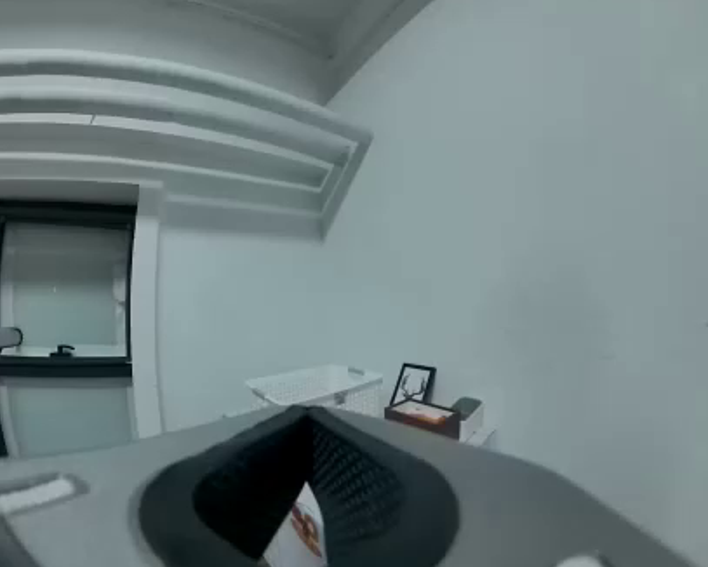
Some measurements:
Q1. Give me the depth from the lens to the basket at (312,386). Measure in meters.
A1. 0.889

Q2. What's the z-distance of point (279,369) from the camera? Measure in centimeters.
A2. 137.0

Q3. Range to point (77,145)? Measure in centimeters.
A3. 76.8

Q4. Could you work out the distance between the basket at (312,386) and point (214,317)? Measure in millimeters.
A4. 655

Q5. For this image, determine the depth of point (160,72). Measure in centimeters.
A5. 62.2

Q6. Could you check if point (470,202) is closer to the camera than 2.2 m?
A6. Yep

